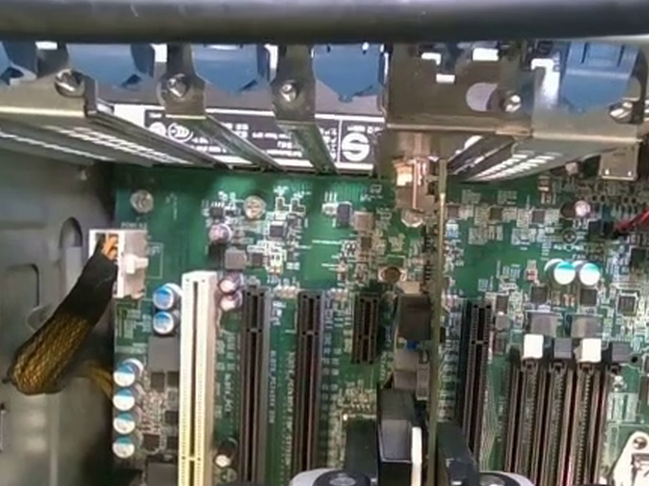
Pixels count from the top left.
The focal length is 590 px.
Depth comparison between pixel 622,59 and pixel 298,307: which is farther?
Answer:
Pixel 298,307.
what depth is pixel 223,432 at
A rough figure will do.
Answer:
About 0.22 metres.
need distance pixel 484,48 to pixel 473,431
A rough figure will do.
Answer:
About 0.15 metres.
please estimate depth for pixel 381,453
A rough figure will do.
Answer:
About 0.13 metres.
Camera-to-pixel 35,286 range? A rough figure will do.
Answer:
About 0.19 metres.
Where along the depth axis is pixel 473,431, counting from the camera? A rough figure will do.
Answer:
About 0.21 metres.
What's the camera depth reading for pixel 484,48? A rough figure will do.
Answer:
About 0.11 metres.
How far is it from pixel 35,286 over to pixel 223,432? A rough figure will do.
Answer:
About 0.08 metres.
